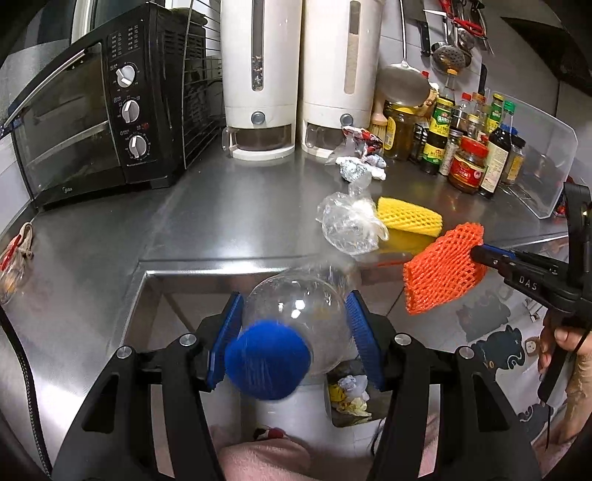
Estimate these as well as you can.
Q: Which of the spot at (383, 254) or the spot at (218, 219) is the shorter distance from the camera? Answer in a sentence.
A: Weighing the spot at (383, 254) against the spot at (218, 219) for camera distance, the nearer is the spot at (383, 254).
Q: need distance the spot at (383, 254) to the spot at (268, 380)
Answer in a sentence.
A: Taking depth into account, the spot at (383, 254) and the spot at (268, 380) are 0.212 m apart.
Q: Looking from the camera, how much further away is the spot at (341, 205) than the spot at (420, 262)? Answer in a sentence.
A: Subtracting the depth of the spot at (420, 262) from that of the spot at (341, 205) gives 0.073 m.
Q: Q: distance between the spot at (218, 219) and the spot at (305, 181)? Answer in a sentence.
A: In the real scene, the spot at (218, 219) and the spot at (305, 181) are separated by 0.165 m, point to point.
